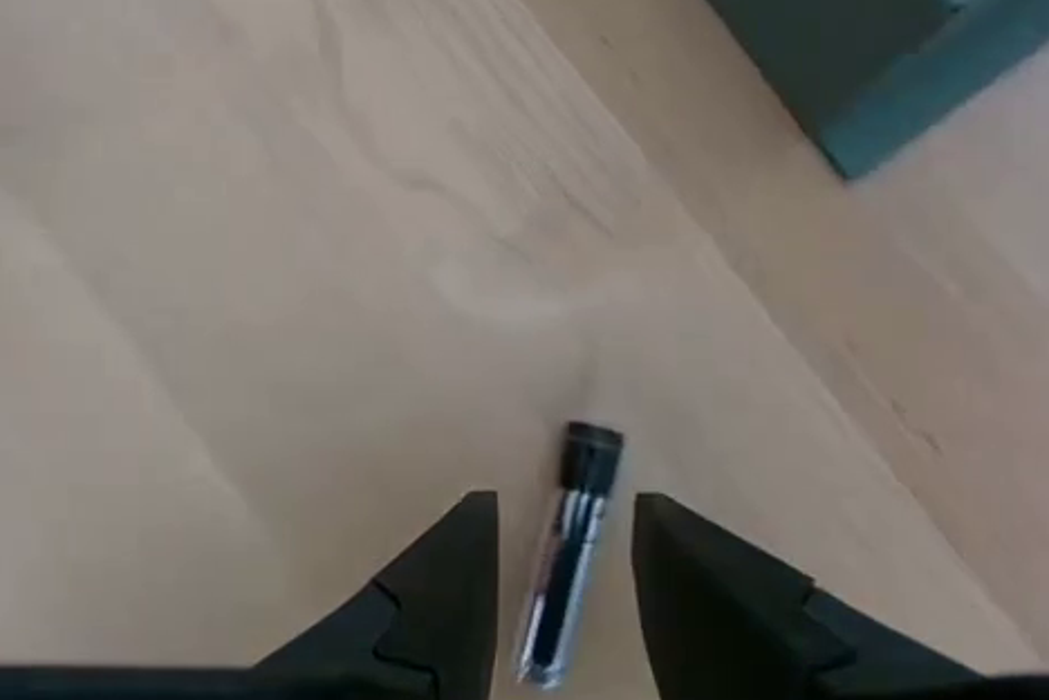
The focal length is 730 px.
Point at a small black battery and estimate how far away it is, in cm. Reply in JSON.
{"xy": [570, 541], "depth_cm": 11.9}
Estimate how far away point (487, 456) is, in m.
0.121
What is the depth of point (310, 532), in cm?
11.6
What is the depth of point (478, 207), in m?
0.124
